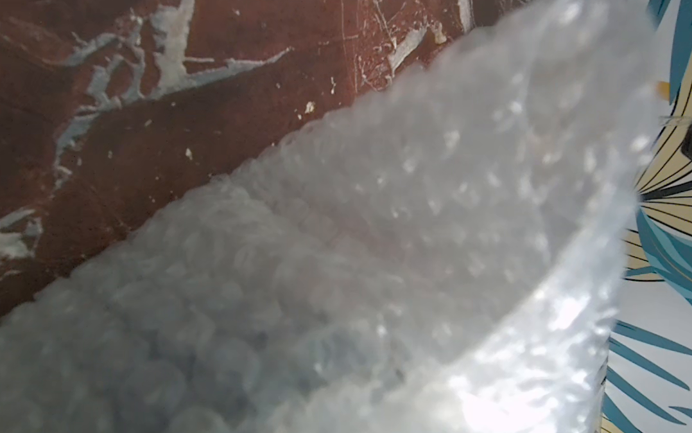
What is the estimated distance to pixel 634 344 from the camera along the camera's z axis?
2.056 feet

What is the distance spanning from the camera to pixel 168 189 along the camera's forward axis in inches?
5.16

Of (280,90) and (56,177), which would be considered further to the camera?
(280,90)

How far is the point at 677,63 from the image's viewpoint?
1.711ft

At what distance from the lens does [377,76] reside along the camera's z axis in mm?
204

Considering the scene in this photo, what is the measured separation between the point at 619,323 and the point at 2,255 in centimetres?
69.9

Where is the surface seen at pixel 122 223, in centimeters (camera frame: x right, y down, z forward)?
(-6.8, 0.2, 12.1)

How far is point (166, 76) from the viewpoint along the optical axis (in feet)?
0.415

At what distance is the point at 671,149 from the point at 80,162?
1.988 feet

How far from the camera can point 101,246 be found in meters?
0.117

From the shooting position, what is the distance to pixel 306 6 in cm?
16.6

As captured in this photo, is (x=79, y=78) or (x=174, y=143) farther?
(x=174, y=143)

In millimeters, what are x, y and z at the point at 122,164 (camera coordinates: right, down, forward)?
(-66, -15, 119)

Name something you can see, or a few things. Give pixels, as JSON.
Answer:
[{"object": "bubble wrap", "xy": [317, 347]}]

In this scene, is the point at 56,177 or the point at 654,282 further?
the point at 654,282

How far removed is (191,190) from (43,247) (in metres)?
0.047

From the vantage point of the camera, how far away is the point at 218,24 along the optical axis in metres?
0.138
